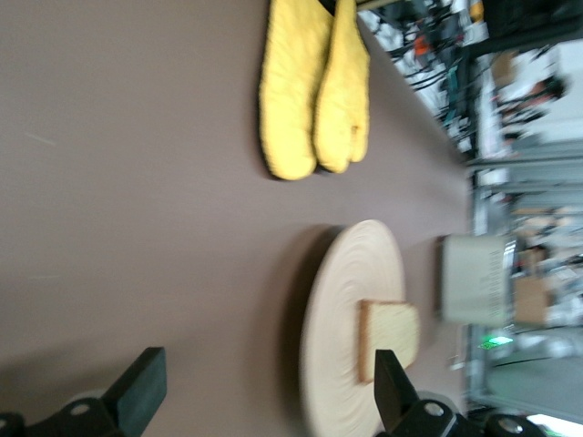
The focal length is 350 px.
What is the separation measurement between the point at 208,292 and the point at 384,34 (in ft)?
1.876

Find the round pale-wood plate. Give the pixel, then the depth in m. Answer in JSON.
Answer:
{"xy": [339, 299], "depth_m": 0.445}

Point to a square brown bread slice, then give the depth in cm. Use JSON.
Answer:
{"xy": [391, 337], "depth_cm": 52.6}

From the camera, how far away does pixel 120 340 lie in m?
0.228

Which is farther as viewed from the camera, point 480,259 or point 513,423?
point 480,259

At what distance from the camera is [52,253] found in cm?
19.5

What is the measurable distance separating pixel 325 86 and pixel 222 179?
6.67 inches

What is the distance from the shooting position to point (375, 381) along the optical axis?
14.6 cm

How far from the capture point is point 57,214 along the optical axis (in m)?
0.197

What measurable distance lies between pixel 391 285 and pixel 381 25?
17.60 inches

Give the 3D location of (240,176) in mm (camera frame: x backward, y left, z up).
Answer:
(-321, 48, 42)

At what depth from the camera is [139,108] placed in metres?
0.238

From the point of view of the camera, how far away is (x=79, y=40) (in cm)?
20.5

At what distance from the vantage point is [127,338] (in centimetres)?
23.2

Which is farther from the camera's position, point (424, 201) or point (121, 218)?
point (424, 201)

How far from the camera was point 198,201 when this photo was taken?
11.05 inches

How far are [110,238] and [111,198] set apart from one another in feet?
0.083

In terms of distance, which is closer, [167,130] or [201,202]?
[167,130]

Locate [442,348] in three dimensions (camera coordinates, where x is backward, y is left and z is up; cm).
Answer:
(-105.2, -44.4, -37.8)
